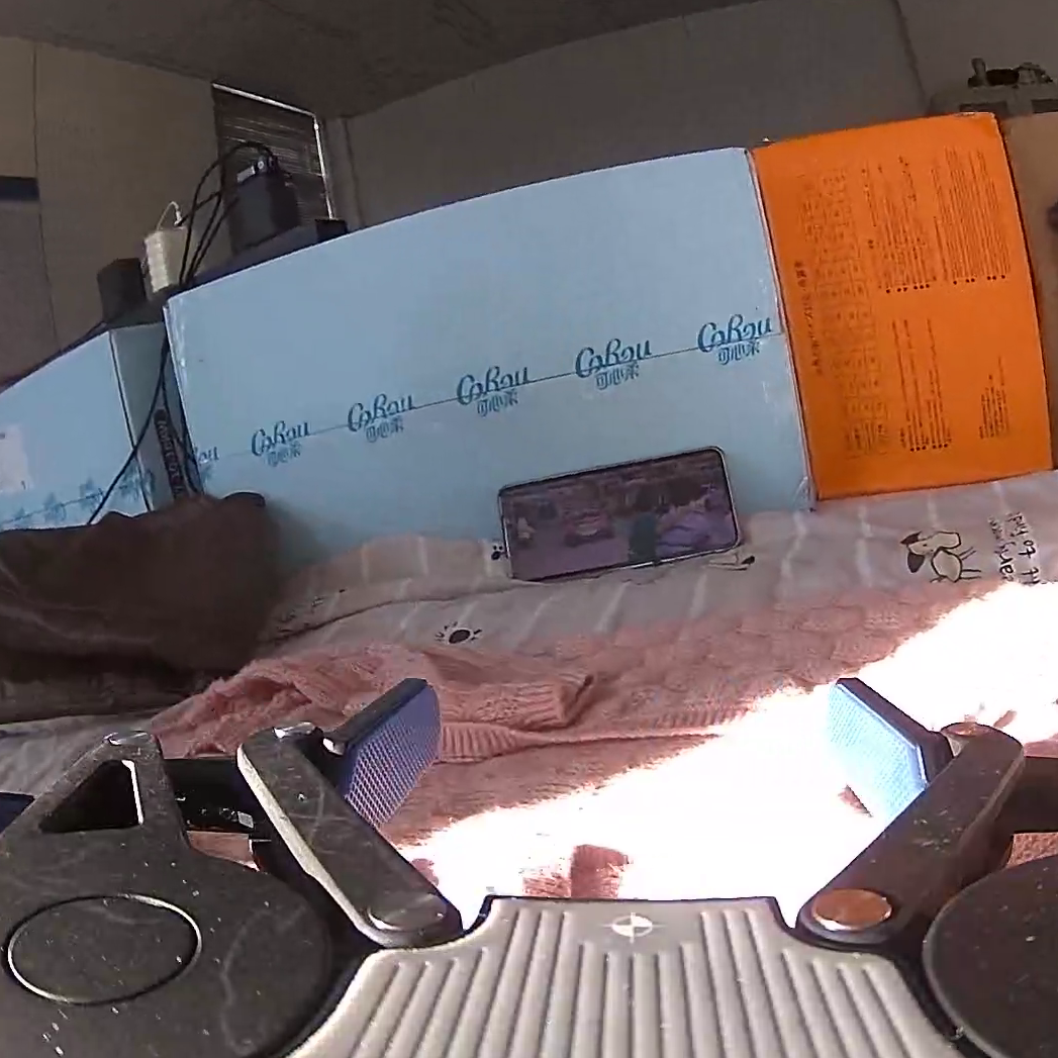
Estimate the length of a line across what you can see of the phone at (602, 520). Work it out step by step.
Actual span ≈ 16.2 cm
Endpoints: (505, 538), (732, 497)
Span in pixels = √((732 − 505)² + (538 − 497)²) = 231 px
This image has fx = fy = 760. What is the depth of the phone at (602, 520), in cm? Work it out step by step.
Depth = focal length × actual span ÷ span in pixels = 760 × 16.2 ÷ 231 = 53.3 cm
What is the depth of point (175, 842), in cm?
5.8
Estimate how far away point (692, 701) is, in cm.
28.2
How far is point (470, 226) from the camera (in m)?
0.505
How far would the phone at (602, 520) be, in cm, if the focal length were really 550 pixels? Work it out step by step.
Depth = focal length × actual span ÷ span in pixels = 550 × 16.2 ÷ 231 = 38.6 cm
